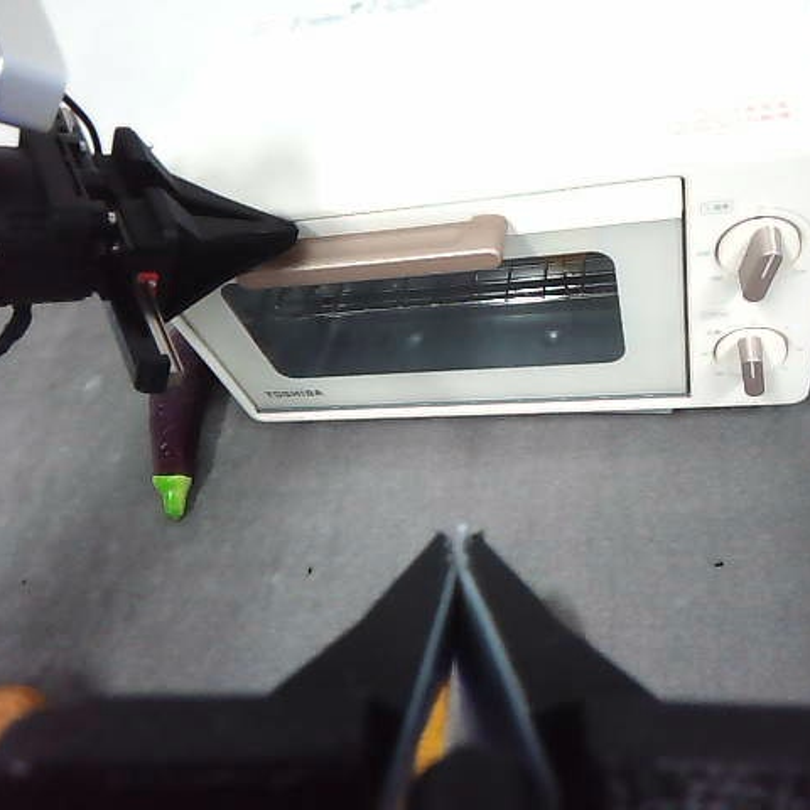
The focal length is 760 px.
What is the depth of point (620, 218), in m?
0.348
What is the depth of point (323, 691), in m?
0.078
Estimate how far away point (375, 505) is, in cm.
50.2
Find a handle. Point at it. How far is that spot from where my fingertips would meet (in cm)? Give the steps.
Where the fingertips would meet: at (463, 549), depth ≈ 13.4 cm
Handle: at (456, 245), depth ≈ 34.6 cm
Ahead = object depth - fingertip depth = 34.6 - 13.4 = 21.2 cm
Right of the fingertips ≈ -0.3 cm
Down from the fingertips ≈ -9.7 cm
Distance = √(ahead² + right² + down²) = √(21.2² + (-0.3)² + (-9.7)²) = 23.3 cm
